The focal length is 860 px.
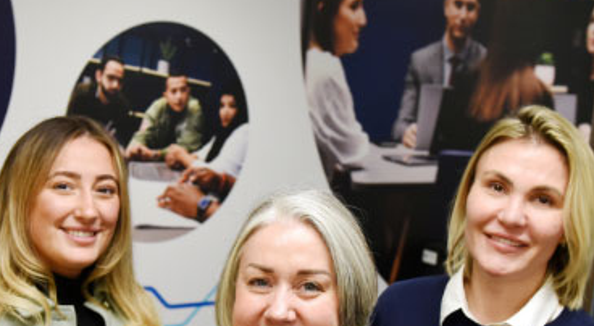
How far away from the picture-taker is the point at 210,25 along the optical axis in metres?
3.66

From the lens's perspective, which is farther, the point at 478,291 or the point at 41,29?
the point at 41,29

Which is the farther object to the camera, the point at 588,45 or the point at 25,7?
the point at 588,45

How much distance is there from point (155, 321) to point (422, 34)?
9.47 ft

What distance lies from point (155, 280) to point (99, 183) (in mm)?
2088

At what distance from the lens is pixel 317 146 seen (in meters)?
4.04

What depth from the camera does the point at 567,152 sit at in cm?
160

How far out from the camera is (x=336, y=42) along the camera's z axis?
4.02 meters

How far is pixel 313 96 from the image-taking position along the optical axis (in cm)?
399

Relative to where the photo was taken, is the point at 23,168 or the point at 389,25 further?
the point at 389,25

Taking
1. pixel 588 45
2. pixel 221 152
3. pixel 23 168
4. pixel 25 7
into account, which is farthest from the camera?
pixel 588 45

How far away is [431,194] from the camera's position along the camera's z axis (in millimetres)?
4436

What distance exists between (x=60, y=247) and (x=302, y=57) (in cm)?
251

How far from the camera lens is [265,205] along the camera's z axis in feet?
4.43

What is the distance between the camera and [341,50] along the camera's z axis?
404cm

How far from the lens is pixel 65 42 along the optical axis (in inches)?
130

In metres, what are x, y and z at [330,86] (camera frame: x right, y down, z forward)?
(0.14, -0.35, 4.03)

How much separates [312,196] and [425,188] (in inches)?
123

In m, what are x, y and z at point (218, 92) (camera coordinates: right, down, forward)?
(-0.34, -0.30, 3.71)

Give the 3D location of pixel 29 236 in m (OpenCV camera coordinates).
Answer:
(-0.50, 0.14, 1.57)

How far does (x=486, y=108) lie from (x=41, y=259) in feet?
11.0

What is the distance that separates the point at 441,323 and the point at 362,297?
38 centimetres

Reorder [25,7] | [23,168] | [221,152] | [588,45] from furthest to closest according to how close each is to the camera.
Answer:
[588,45], [221,152], [25,7], [23,168]
